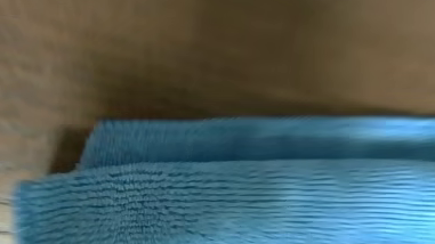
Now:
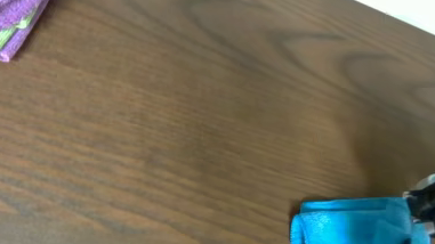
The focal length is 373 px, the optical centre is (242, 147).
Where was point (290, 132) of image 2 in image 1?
[426, 52]
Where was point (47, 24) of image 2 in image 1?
out of view
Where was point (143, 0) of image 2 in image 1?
out of view
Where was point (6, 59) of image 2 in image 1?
out of view
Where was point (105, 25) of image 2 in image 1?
out of view
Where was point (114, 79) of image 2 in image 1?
out of view
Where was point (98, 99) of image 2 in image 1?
out of view
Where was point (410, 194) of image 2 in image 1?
moved
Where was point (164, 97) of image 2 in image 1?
out of view
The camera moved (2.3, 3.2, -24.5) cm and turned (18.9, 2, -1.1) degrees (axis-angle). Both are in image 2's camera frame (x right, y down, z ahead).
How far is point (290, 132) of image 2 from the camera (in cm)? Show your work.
In image 1: (426, 52)
Lens distortion: small
With the camera's turn undone = (426, 52) rotated by (-18.9, -2, 1.1) degrees = (406, 181)
Parallax in x = 406 - 290 = 116 px
Pixels from centre = 406 - 242 = 164 px
Depth = (focal length · move right - pixels from centre · move ahead) / parallax = (373 · 2.3 - 164 · (-24.5)) / 116 = (857.9 - (-4018)) / 116 = 4875.9 / 116 = 42.0 cm
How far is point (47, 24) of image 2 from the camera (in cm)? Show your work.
In image 1: out of view, so can't triangulate
Estimated depth ≈ 35.0 cm
